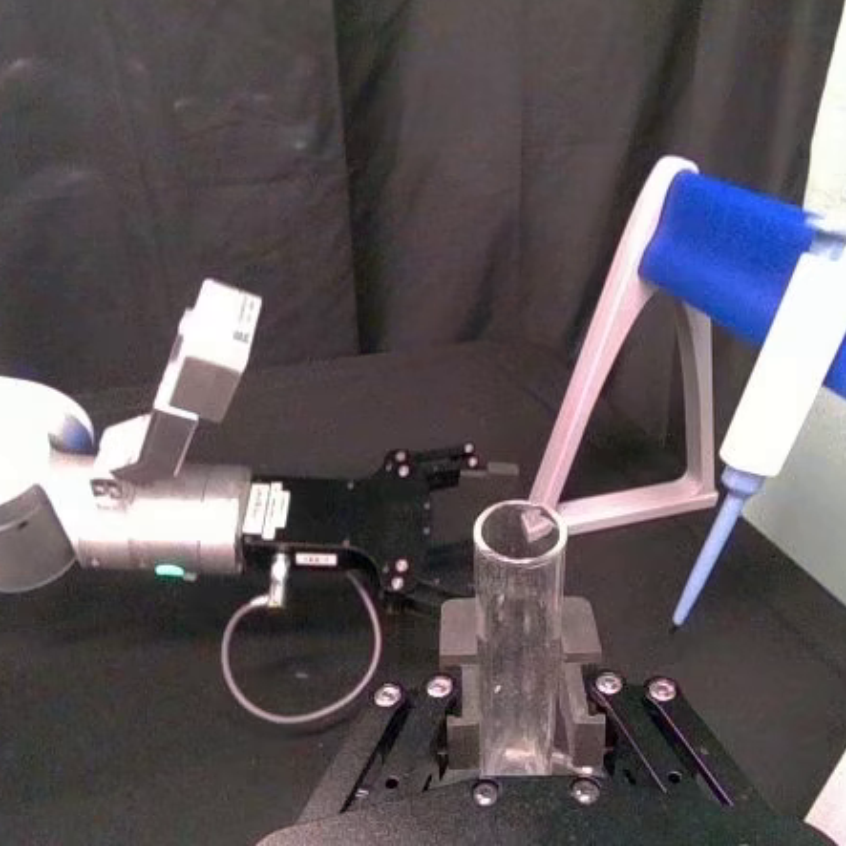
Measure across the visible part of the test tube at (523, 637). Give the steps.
Actual size ≈ 1.5 cm
Edge pixels: (478, 637), (560, 637)
Apparent size = 560 − 478 = 82 px
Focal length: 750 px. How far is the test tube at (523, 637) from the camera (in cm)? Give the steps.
Depth = focal length × actual size ÷ apparent size = 750 × 1.5 ÷ 82 = 13.7 cm
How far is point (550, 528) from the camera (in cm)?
13.8
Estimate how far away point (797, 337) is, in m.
0.328
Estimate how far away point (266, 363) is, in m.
0.807
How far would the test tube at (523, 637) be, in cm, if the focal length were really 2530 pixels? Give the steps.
Depth = focal length × actual size ÷ apparent size = 2530 × 1.5 ÷ 82 = 46.3 cm
